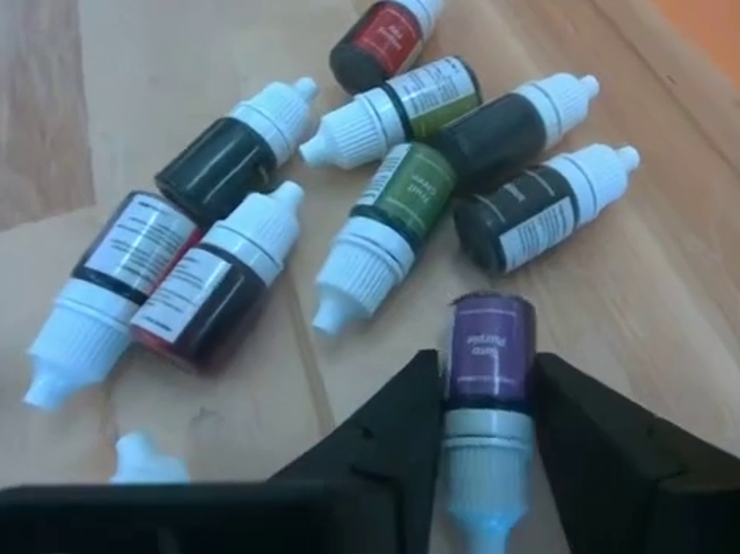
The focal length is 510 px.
Input: Hey, how wide's the small vial seen at column 517, row 220 (cm)?
Output: 1.7 cm
Input: Along the viewing direction, how far away is the small vial seen at column 517, row 220 (cm)?
Output: 10.9 cm
Input: how wide the dark vial seen at column 195, row 316 is (cm)?
Output: 1.7 cm
Input: Guess the length of the dark vial seen at column 195, row 316. Use cm.
Output: 4.9 cm
Input: Not the pixel distance, the real one: how far is the dark vial seen at column 195, row 316 from the small vial seen at column 517, row 220 (cm)?
Output: 6.9 cm
